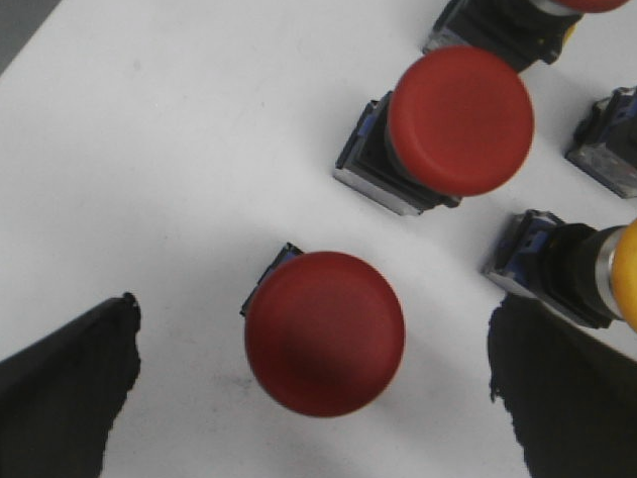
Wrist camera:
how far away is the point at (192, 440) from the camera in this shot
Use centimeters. 18cm.
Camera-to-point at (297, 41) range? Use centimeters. 19cm.
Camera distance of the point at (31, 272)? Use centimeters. 18cm.
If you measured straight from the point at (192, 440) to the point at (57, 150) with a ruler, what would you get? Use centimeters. 12cm.
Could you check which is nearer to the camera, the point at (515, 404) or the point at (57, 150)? The point at (515, 404).
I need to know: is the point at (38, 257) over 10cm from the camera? Yes.
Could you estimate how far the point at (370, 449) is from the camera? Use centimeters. 19cm.
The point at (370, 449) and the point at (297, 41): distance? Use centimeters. 16cm.
